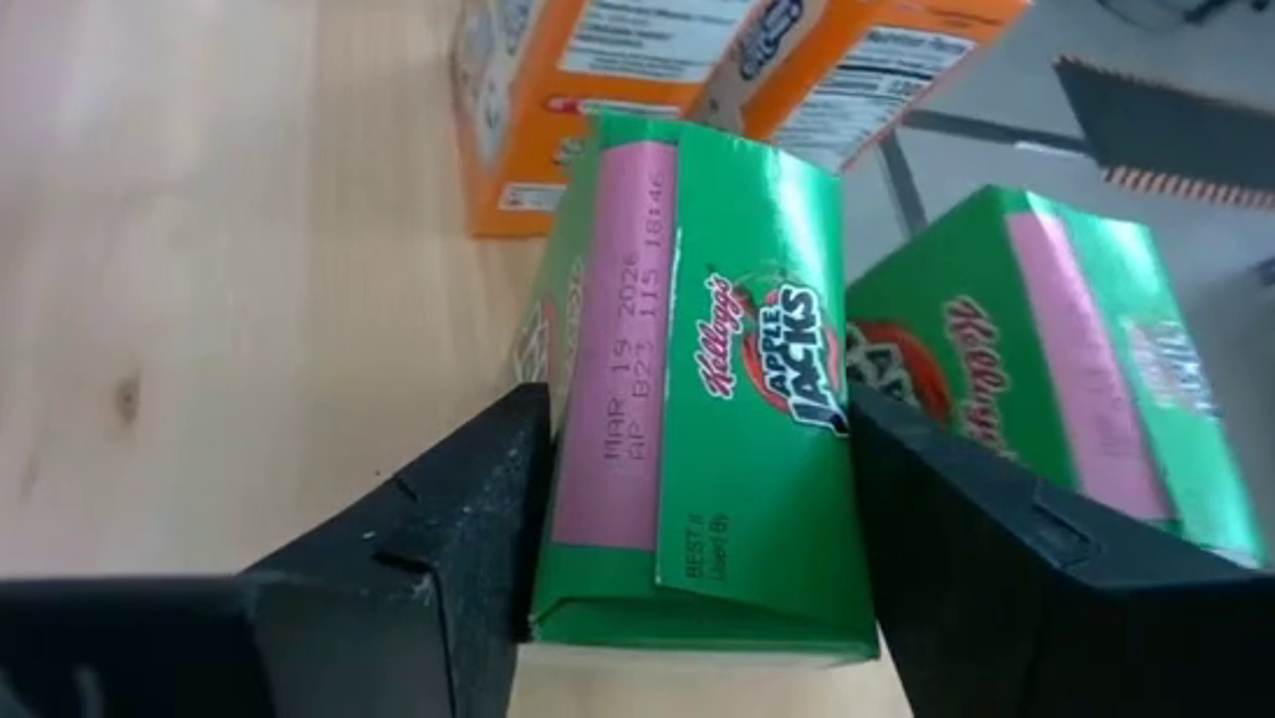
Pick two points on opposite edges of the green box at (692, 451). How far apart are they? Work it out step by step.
Physical span ≈ 6.9 cm
Edges: (669, 123), (706, 648)
Apparent span = √((706 - 669)² + (648 - 123)²) = 526 px
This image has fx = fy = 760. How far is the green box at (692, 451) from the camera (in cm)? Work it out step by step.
Distance from the camera = focal length × physical span / apparent span = 760 × 6.9 / 526 = 10.0 cm
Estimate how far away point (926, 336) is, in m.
0.15
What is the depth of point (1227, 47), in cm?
282.8
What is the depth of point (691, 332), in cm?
9.5
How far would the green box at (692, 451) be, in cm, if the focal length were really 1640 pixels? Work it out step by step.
Distance from the camera = focal length × physical span / apparent span = 1640 × 6.9 / 526 = 21.5 cm
